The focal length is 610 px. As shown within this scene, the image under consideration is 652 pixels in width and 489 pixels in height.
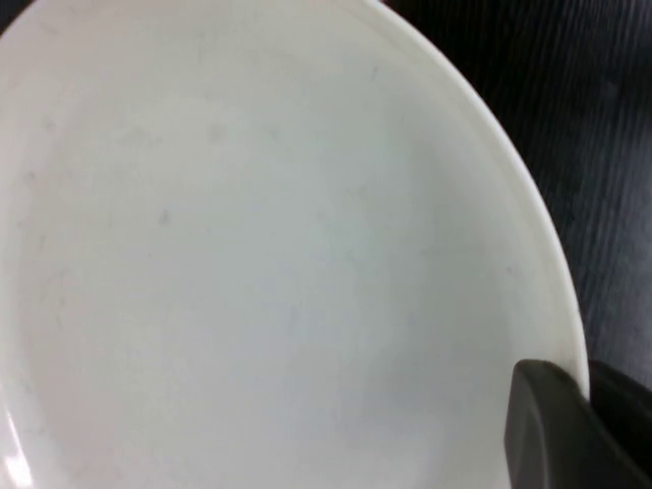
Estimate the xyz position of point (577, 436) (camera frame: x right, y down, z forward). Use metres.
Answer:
(0.034, 0.025, 0.084)

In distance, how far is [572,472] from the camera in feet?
0.247

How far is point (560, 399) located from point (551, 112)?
277mm

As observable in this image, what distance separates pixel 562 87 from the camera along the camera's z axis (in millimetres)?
338

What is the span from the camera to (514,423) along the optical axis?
0.361 ft

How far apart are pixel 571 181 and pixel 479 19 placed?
0.105 metres

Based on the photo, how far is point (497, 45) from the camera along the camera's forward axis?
34.7 cm

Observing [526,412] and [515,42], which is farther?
[515,42]

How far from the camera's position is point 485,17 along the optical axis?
1.148 ft

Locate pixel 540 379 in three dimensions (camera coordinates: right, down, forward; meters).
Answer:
(0.036, 0.021, 0.102)

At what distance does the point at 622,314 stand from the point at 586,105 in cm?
11.4

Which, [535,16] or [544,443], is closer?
[544,443]

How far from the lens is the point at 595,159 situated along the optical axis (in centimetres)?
33.4

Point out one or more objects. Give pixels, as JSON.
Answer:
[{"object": "plate", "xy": [255, 254]}]

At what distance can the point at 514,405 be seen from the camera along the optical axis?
11.0cm

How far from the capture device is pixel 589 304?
0.324m
